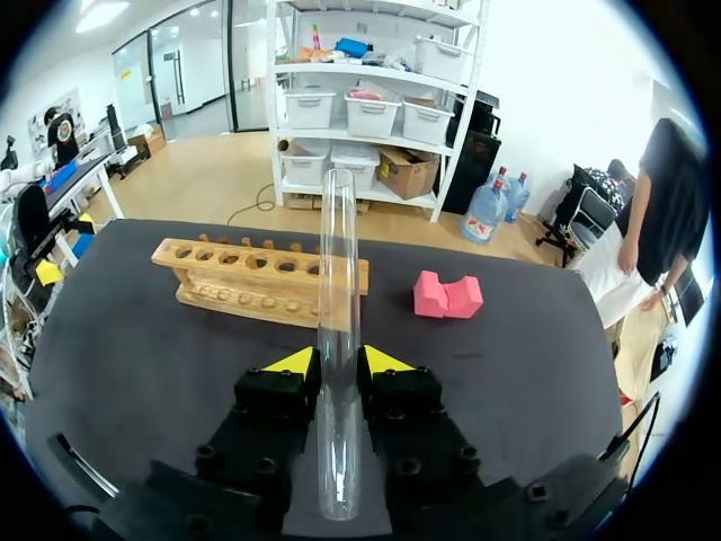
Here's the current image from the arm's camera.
Relative to the camera, pixel x=429, y=205 sits at a depth of 1.58 m.
Of the test tube near x=336, y=283 and the pink block near x=452, y=292, the lower depth value goes to the test tube.
By my estimate, pixel x=390, y=263 is 0.34 m from the camera.
From the lens, pixel x=284, y=210 is about 1.65 m away.
Going straight from the test tube near x=336, y=283 to the pink block near x=452, y=292 covers 0.23 m.
